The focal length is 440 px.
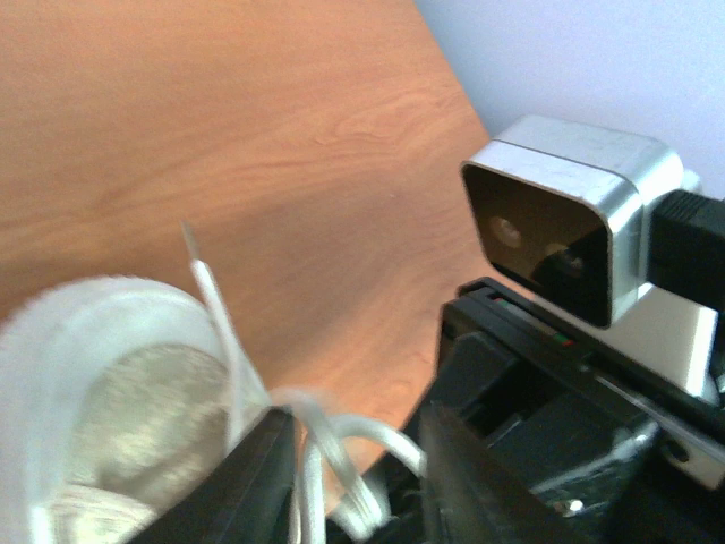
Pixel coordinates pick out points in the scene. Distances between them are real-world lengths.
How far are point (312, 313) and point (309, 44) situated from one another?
0.234 meters

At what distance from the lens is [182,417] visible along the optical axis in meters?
0.162

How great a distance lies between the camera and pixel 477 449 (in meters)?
0.073

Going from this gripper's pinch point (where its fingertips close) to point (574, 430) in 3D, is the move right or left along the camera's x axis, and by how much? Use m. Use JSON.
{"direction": "right", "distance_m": 0.052}

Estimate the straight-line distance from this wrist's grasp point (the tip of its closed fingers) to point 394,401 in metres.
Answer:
0.204

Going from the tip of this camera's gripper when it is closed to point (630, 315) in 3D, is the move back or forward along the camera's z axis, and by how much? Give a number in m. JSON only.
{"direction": "forward", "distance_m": 0.023}

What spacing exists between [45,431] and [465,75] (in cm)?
64.2

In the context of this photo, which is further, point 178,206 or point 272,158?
point 272,158

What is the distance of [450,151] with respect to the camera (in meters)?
0.479

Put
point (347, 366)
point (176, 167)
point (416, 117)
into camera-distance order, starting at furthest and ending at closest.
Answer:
point (416, 117)
point (347, 366)
point (176, 167)

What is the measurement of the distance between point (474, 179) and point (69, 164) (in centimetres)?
18.5

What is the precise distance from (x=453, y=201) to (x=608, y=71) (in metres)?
0.284

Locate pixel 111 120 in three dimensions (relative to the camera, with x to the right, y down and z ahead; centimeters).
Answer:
(-12.4, -7.7, 22.0)

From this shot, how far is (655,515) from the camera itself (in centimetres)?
11.4

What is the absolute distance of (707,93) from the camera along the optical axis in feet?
1.621

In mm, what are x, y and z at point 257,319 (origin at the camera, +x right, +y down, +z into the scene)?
(-55, 24, 241)

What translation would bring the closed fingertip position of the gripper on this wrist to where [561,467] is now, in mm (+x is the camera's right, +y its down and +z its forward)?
(47, 11, 8)

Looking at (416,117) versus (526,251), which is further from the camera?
(416,117)

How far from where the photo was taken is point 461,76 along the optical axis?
62.6 cm

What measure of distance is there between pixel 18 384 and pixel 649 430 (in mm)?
167

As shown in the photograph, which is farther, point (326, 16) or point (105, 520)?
point (326, 16)

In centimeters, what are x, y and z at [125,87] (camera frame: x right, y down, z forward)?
(-12.3, -9.9, 23.2)

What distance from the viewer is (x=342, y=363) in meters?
0.272

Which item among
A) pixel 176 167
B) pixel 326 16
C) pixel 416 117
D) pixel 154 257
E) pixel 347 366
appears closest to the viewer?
pixel 154 257

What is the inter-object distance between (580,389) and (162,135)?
23.0cm

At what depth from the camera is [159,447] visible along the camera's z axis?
155 millimetres

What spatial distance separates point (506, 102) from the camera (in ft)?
1.996
